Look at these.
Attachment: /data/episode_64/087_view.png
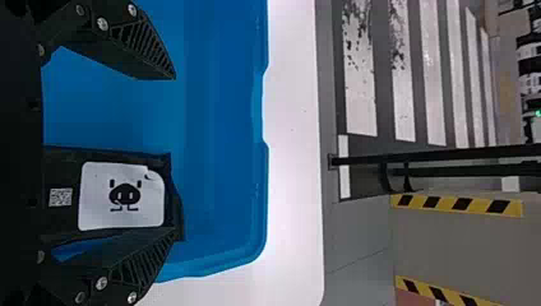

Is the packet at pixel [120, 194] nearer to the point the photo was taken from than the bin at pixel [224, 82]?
Yes
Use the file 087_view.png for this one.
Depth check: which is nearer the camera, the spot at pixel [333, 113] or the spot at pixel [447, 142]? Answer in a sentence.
I'd say the spot at pixel [333, 113].
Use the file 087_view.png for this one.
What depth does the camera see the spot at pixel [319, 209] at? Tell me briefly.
Roughly 46 cm from the viewpoint.
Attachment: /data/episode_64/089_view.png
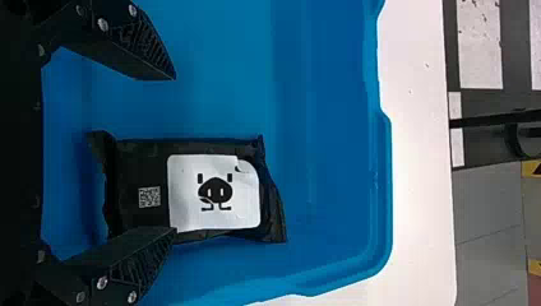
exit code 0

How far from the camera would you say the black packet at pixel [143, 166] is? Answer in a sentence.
It's 19 cm away.
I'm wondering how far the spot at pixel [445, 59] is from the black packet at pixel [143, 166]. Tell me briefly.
Close to 169 cm.
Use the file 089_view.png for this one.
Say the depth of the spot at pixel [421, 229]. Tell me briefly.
33 cm from the camera.
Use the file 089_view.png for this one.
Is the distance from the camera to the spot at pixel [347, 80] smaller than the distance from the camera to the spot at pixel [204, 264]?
No
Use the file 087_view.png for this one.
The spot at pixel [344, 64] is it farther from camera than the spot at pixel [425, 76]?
No
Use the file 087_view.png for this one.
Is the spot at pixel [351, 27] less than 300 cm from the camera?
Yes
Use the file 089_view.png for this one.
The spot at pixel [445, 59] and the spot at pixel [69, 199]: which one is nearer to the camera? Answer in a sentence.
The spot at pixel [69, 199] is in front.
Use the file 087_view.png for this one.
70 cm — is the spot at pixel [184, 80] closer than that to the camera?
Yes
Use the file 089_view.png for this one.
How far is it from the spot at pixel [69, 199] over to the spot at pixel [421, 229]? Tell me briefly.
~35 cm
